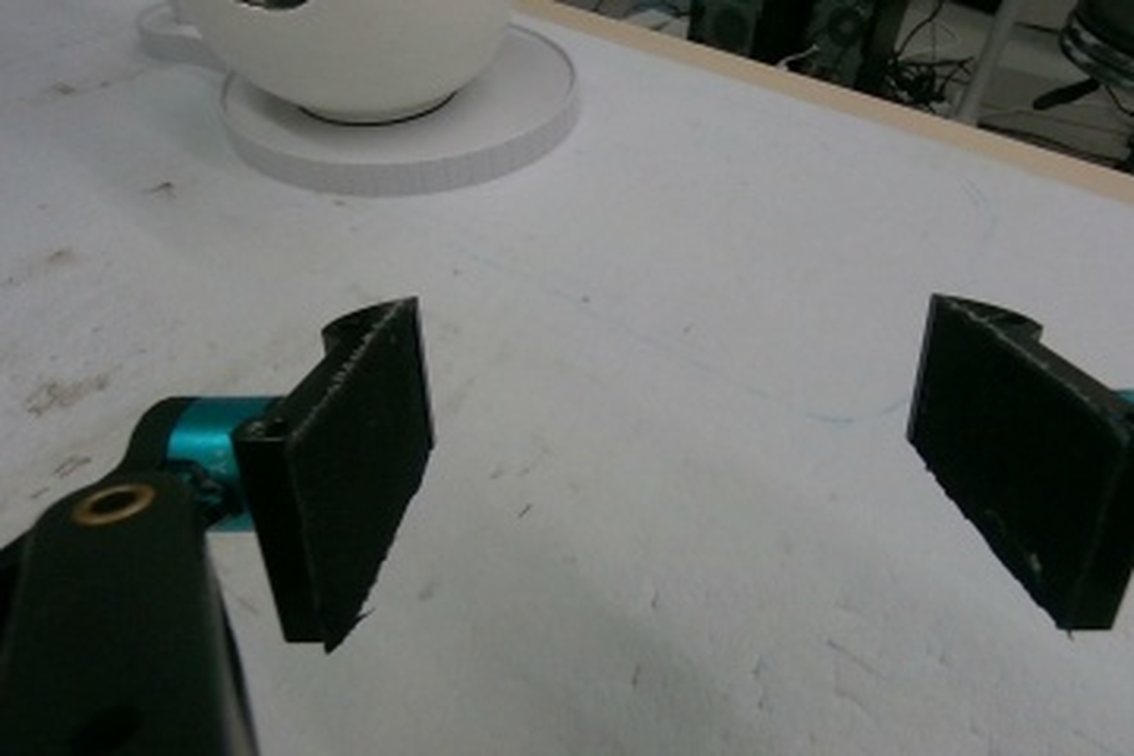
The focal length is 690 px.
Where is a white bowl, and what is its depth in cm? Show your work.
Position in the image: (363, 58)
Edge pixels: (225, 61), (489, 61)
Size in the image = 489 − 225 = 264 px
Actual size ≈ 10.4 cm
Depth = focal length × actual size / size in the image = 690 × 10.4 / 264 = 27.2 cm
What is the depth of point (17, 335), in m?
0.22
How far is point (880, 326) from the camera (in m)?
0.24
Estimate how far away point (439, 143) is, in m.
0.29
